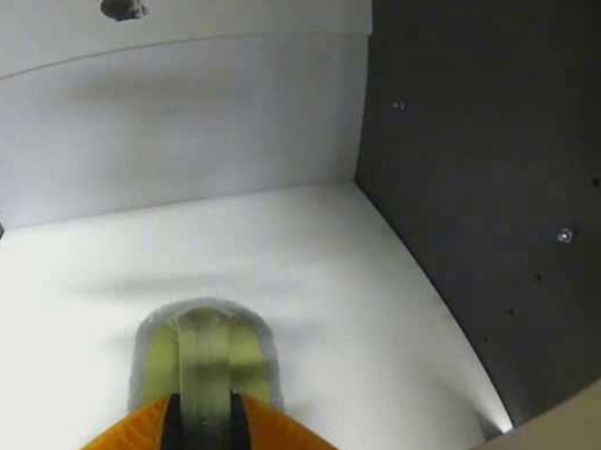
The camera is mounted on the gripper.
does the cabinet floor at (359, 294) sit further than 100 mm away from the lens Yes
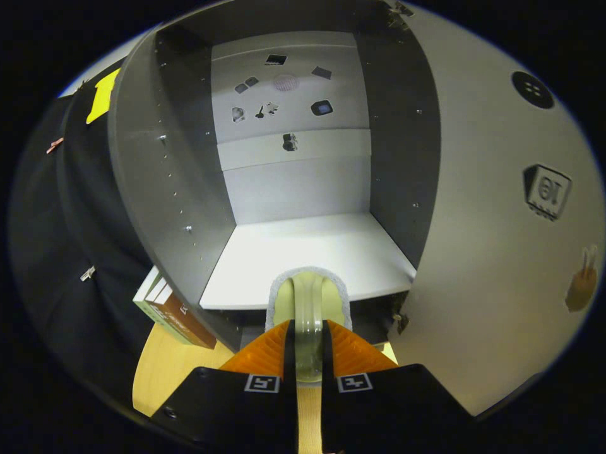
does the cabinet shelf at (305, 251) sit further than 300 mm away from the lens Yes
